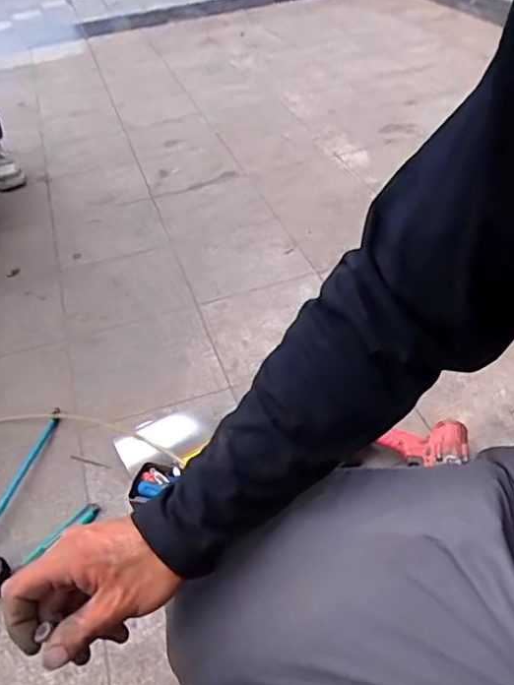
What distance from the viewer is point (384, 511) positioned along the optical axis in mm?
439

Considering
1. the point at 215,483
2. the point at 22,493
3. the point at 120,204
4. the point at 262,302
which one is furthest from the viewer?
the point at 120,204

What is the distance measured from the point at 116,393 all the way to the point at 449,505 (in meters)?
0.812

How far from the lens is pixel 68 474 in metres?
0.981

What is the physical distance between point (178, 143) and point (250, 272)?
0.880m

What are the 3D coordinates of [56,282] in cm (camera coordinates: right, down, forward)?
(-49.1, -13.9, 144.5)

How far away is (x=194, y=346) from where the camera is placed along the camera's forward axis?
123.0 centimetres

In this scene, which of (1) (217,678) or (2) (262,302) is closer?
(1) (217,678)

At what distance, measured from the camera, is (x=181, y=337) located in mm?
1259

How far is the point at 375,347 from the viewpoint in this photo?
0.402m

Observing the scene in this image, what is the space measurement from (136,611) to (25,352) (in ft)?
3.230

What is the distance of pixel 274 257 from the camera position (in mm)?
1470

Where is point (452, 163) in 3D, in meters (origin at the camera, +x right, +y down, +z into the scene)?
(0.116, -0.103, 0.346)

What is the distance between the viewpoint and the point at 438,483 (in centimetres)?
45.8

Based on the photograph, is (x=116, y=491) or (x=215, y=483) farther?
(x=116, y=491)

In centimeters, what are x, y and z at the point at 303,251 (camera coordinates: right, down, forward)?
(12.2, -22.5, 147.6)

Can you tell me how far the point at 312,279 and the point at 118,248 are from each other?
1.811ft

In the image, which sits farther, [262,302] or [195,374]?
[262,302]

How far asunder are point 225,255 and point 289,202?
34.8 cm

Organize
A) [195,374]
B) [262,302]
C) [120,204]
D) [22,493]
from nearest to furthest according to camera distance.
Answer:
[22,493] < [195,374] < [262,302] < [120,204]

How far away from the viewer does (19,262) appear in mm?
1523

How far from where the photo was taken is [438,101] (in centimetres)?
227.5

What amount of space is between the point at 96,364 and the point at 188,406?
25.1 centimetres
